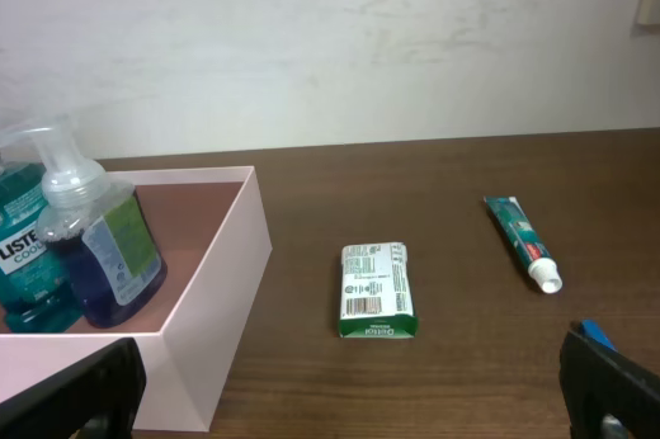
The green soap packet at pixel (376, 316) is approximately fifty-one millimetres in width.
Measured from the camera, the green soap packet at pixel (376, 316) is two hundred ninety-one millimetres away.
